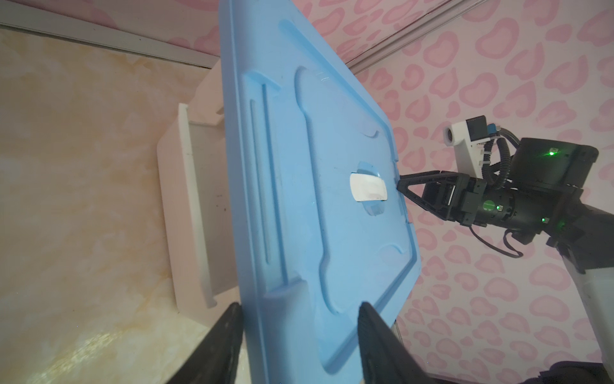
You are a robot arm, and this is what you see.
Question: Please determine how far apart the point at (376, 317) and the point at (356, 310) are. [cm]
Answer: 10.3cm.

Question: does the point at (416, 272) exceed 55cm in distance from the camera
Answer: No.

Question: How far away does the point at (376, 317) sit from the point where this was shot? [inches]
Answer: 3.2in.

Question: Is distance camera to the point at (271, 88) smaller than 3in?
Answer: No.

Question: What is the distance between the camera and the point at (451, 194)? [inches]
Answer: 11.9in.

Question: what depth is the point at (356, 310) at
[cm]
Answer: 17.1cm.

